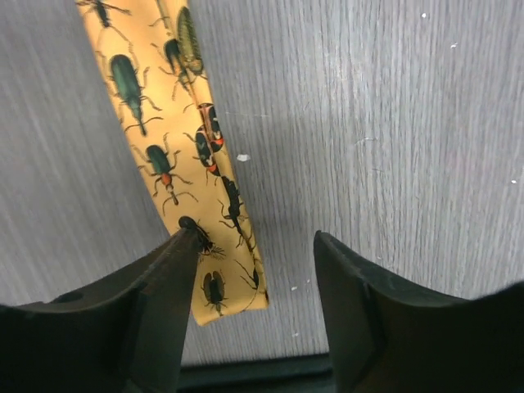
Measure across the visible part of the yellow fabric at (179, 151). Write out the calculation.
True size ≈ 3.6 cm
Edges: (137, 166), (220, 137)
Apparent size = sqrt((220 - 137)^2 + (166 - 137)^2) = 88 px
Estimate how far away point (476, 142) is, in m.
0.151
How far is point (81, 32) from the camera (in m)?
0.131
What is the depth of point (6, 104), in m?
0.142
